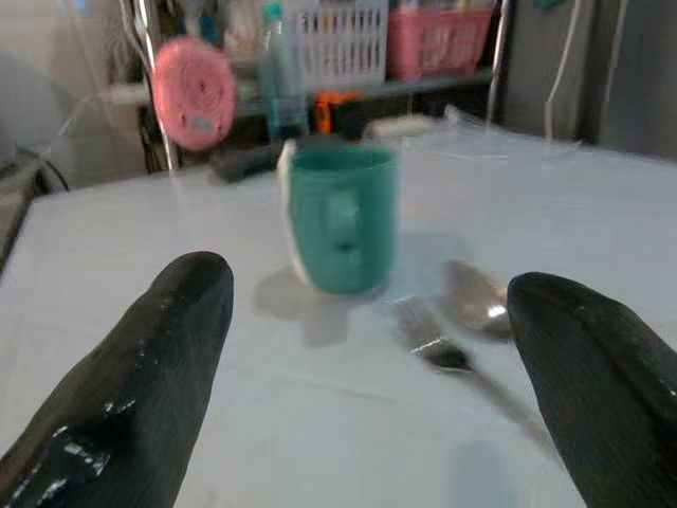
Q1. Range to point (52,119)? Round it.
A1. 34 inches

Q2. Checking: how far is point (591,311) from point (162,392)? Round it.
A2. 3 inches

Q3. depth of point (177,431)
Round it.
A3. 3 inches

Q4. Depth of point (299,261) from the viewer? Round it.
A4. 11 inches

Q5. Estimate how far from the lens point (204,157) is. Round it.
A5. 27 inches

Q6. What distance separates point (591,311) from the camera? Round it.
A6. 3 inches

